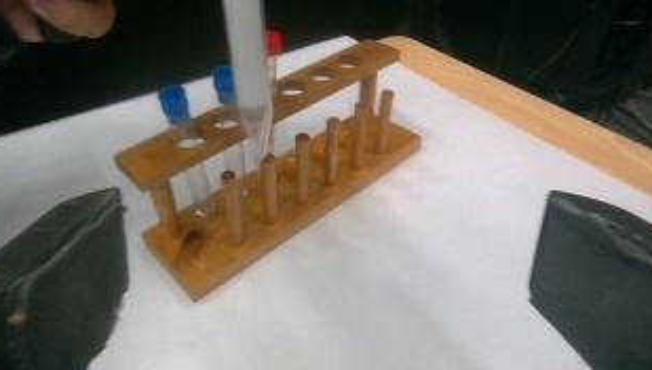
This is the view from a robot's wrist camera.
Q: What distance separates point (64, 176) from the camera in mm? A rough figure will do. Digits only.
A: 388
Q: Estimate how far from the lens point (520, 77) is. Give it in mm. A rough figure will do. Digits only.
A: 1520
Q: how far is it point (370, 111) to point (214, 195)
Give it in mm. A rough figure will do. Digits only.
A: 154
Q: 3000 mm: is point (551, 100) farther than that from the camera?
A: no
